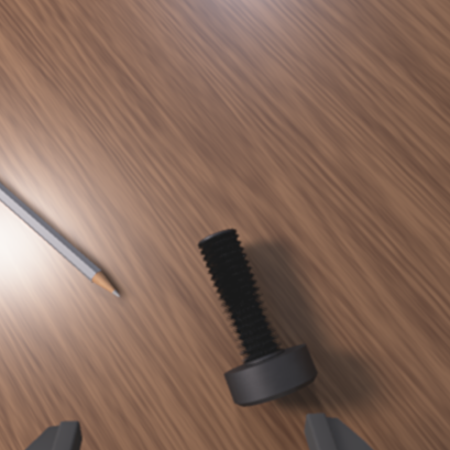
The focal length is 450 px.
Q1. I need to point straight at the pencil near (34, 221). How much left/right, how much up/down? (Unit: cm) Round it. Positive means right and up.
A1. [-8, 0]

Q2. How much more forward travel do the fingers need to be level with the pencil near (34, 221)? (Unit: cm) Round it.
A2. 14

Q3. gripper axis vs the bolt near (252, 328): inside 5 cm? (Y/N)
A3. Y

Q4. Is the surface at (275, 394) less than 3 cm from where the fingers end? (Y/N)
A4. N

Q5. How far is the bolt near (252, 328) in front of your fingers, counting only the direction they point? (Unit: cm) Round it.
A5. 7

